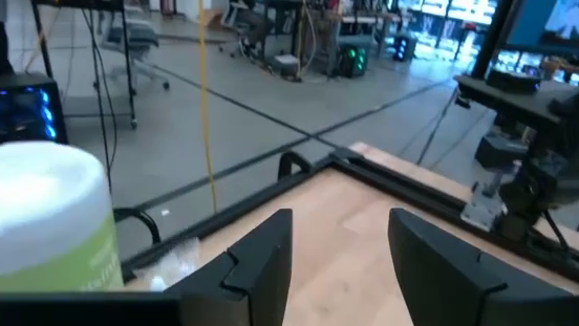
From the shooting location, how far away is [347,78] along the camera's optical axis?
5051 millimetres

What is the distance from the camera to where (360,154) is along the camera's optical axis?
2.529 ft

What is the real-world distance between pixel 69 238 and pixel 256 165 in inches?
90.16

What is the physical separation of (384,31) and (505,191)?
5.622 meters

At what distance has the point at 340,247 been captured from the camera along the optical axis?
20.50 inches

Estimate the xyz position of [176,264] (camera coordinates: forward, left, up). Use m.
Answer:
(0.226, 0.073, -0.066)

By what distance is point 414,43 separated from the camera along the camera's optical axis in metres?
5.556

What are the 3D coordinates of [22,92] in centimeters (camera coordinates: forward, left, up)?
(203.2, 154.1, 40.7)

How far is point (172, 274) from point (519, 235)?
0.564m

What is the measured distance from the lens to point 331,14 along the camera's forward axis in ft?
15.394

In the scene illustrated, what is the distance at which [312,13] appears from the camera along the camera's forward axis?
4744mm

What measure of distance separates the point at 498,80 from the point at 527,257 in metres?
0.689

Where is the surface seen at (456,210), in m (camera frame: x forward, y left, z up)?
(0.628, -0.319, -0.090)

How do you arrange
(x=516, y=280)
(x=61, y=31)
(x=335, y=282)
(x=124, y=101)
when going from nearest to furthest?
(x=516, y=280), (x=335, y=282), (x=124, y=101), (x=61, y=31)

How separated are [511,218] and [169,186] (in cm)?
195.3

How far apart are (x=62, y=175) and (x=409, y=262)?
0.239 m

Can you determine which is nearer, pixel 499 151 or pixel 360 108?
pixel 499 151

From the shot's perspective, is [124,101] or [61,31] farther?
[61,31]

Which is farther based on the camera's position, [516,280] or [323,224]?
[323,224]

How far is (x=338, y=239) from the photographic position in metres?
0.537

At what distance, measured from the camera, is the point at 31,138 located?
2148 mm

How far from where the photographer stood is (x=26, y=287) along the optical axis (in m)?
0.213

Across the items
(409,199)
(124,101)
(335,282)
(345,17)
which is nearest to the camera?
(335,282)
